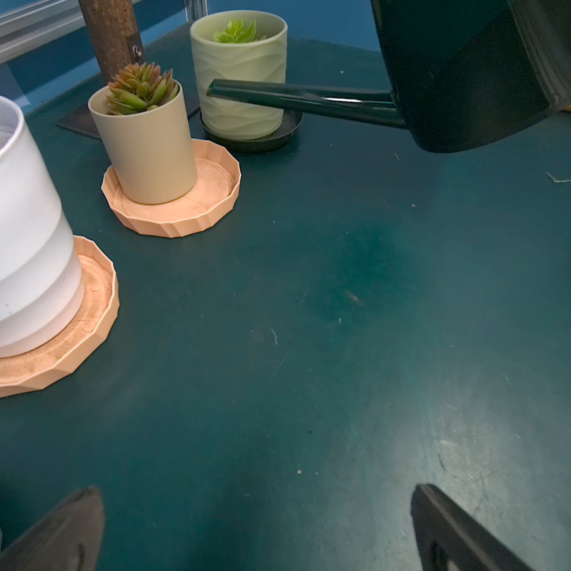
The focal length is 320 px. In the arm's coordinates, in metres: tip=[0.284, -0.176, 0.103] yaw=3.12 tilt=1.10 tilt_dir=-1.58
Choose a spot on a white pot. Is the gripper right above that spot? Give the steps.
White pot: at (250, 62)
Going straight down, the gripper lands at: (264, 518)
Error right in the picture ≈ -0.009 m
Error up in the picture ≈ 0.360 m
Picture right, in the arm's axes = (cos(yaw), sin(yaw)) = (cos(3.12), sin(3.12)) = (-1.000, 0.022)
Picture up, in the arm's axes = (-sin(yaw), cos(yaw)) = (-0.022, -1.000)
Move = error right × picture right + error up × picture up = -0.009 × (-1.000, 0.022) + 0.360 × (-0.022, -1.000) = (0.001, -0.360) m
Target = tip + move = (0.284, -0.176) + (0.001, -0.360) = (0.285, -0.536) m
Distance to move = √(0.001² + (-0.360)²) = 0.360 m
Lined up (within 0.02 m)? 0.360 ≥ 0.02, so no
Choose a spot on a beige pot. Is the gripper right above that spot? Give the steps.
Beige pot: at (145, 139)
Going straight down, the gripper lands at: (264, 518)
Error right in the picture ≈ -0.099 m
Error up in the picture ≈ 0.255 m
Picture right, in the arm's axes = (cos(yaw), sin(yaw)) = (cos(3.12), sin(3.12)) = (-1.000, 0.022)
Picture up, in the arm's axes = (-sin(yaw), cos(yaw)) = (-0.022, -1.000)
Move = error right × picture right + error up × picture up = -0.099 × (-1.000, 0.022) + 0.255 × (-0.022, -1.000) = (0.093, -0.257) m
Target = tip + move = (0.284, -0.176) + (0.093, -0.257) = (0.377, -0.433) m
Distance to move = √(0.093² + (-0.257)²) = 0.273 m
Lined up (within 0.02 m)? 0.273 ≥ 0.02, so no
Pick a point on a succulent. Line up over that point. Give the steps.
Succulent: at (142, 88)
Going straight down, the gripper lands at: (264, 518)
Error right in the picture ≈ -0.098 m
Error up in the picture ≈ 0.279 m
Picture right, in the arm's axes = (cos(yaw), sin(yaw)) = (cos(3.12), sin(3.12)) = (-1.000, 0.022)
Picture up, in the arm's axes = (-sin(yaw), cos(yaw)) = (-0.022, -1.000)
Move = error right × picture right + error up × picture up = -0.098 × (-1.000, 0.022) + 0.279 × (-0.022, -1.000) = (0.092, -0.281) m
Target = tip + move = (0.284, -0.176) + (0.092, -0.281) = (0.376, -0.457) m
Distance to move = √(0.092² + (-0.281)²) = 0.296 m
Lined up already (within 0.02 m)? 0.296 ≥ 0.02, so no
